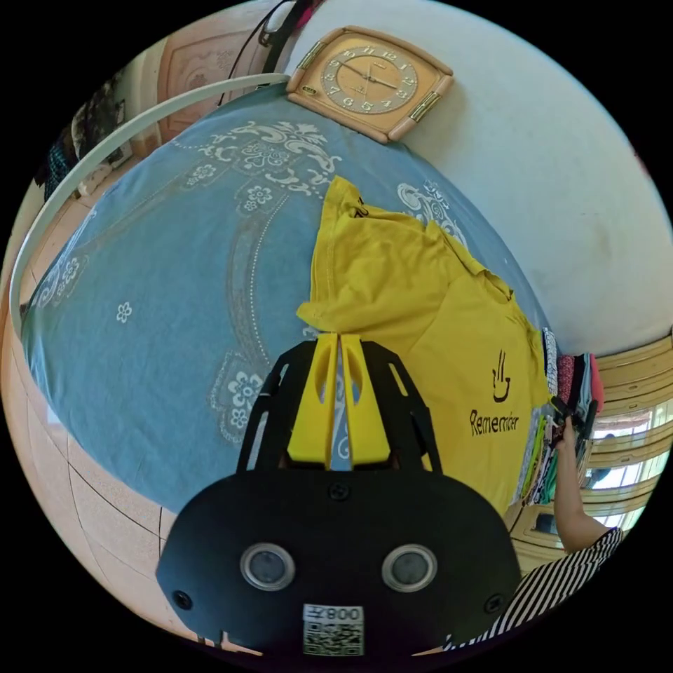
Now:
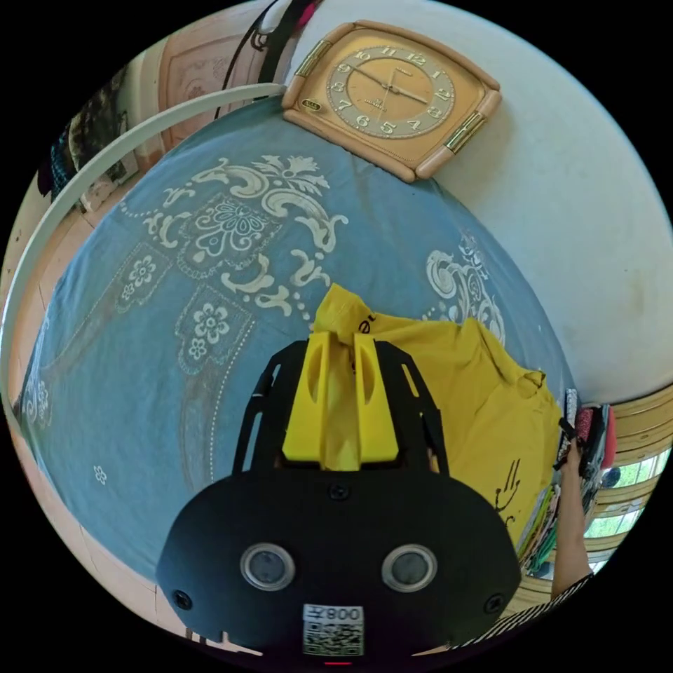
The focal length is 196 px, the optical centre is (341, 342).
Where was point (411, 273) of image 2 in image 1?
[385, 191]
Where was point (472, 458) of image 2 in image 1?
[454, 320]
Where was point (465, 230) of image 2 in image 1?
[429, 177]
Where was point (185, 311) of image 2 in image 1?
[241, 188]
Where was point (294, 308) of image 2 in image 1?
[313, 193]
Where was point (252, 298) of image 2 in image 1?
[286, 186]
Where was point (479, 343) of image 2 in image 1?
[442, 236]
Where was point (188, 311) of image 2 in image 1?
[243, 188]
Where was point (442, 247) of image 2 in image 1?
[410, 183]
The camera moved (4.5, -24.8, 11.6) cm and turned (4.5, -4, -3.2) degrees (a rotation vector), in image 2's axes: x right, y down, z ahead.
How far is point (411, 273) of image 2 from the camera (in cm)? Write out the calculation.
In image 1: (385, 191)
Lens distortion: too large to triangulate
Depth: about 35.5 cm
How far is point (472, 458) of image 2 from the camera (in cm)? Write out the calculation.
In image 1: (454, 320)
Lens distortion: too large to triangulate
Depth: about 31.4 cm
